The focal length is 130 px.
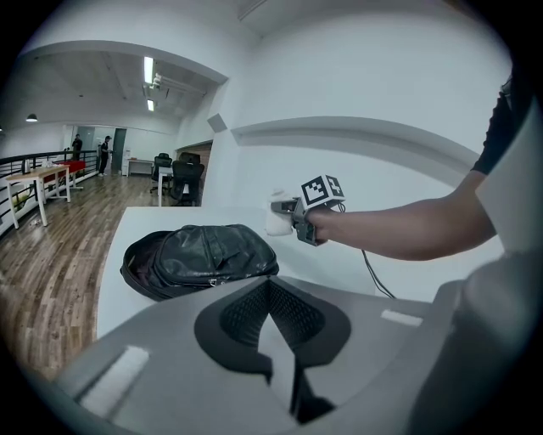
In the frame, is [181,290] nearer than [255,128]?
Yes

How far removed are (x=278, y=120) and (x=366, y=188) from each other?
2.497 ft

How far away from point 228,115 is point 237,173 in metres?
0.683

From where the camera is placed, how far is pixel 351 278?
1.510 feet

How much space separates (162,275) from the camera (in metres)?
0.199

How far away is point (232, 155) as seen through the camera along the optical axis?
142.7 centimetres

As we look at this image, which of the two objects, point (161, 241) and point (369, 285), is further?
point (369, 285)

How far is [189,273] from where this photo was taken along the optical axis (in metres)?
0.212

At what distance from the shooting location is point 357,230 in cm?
21.2

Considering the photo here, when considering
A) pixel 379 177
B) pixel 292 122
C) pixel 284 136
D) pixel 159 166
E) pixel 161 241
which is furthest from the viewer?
pixel 159 166

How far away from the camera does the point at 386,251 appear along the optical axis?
17.7 cm

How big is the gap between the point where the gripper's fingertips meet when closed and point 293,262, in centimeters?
41.1

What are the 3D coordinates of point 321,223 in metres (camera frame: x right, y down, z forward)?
(0.114, 0.018, 0.267)

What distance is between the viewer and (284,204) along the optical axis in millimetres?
336

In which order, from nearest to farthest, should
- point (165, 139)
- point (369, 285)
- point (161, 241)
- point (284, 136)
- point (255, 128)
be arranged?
point (161, 241), point (369, 285), point (284, 136), point (255, 128), point (165, 139)

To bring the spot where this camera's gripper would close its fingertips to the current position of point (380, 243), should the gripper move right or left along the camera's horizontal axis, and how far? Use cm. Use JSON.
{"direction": "right", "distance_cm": 18.9}

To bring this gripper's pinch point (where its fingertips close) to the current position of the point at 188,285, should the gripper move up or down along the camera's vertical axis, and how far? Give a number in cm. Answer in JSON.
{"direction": "down", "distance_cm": 7.5}

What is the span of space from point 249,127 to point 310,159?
704mm

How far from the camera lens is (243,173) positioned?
1374mm

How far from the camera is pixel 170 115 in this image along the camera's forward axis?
3650mm

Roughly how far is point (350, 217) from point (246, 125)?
127.8 centimetres

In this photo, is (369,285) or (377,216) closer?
(377,216)

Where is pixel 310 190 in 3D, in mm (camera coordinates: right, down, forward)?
(90, -55, 268)

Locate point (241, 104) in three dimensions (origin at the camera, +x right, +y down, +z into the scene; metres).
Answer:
(-0.306, -1.250, 1.147)

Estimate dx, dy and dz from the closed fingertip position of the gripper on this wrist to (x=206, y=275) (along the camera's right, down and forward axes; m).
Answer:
(-0.128, 0.062, 0.109)

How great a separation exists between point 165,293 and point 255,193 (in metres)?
1.138

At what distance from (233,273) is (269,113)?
3.748 feet
